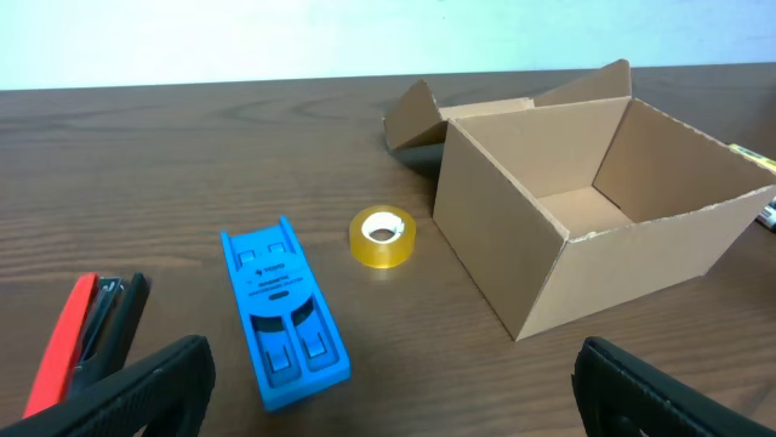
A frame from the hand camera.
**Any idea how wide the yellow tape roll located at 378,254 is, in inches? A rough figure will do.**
2 inches

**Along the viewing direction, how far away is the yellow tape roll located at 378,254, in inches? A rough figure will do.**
12 inches

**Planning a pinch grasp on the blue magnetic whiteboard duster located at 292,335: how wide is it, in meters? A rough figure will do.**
0.05 meters

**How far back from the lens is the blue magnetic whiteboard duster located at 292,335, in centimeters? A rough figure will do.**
24 centimeters

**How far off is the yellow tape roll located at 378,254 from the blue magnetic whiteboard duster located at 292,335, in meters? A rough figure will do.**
0.10 meters

